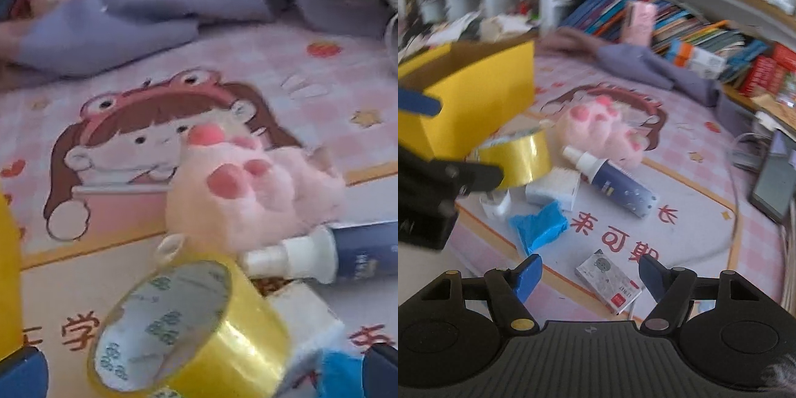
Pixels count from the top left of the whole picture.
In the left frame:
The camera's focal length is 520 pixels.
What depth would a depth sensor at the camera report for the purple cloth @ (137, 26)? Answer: About 54.8cm
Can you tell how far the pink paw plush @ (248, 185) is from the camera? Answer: About 26.6cm
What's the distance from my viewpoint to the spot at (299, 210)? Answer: About 28.3cm
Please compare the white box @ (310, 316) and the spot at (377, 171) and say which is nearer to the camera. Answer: The white box @ (310, 316)
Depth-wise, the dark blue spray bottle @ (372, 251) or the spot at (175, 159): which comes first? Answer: The dark blue spray bottle @ (372, 251)
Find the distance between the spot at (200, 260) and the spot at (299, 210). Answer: About 7.8cm
